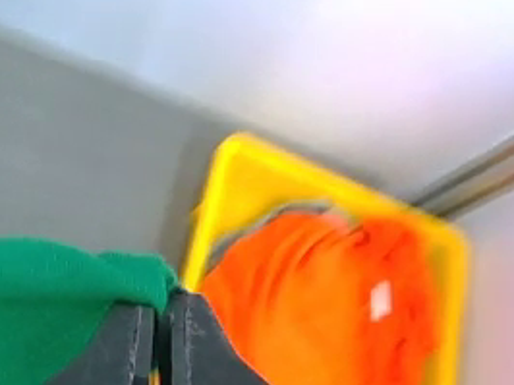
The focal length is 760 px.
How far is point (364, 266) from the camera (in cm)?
62.3
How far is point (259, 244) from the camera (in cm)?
61.3
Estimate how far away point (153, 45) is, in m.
0.635
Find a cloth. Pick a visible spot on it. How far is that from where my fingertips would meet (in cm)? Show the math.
Where the fingertips would meet: pixel (166, 305), depth ≈ 14.9 cm
Cloth: pixel (321, 300), depth ≈ 58.9 cm
Forward = object depth - fingertip depth = 58.9 - 14.9 = 44.0 cm
Right of the fingertips ≈ 11.2 cm
Down from the fingertips ≈ 4.9 cm
Total distance = √(forward² + right² + down²) = √(44.0² + 11.2² + 4.9²) = 45.7 cm
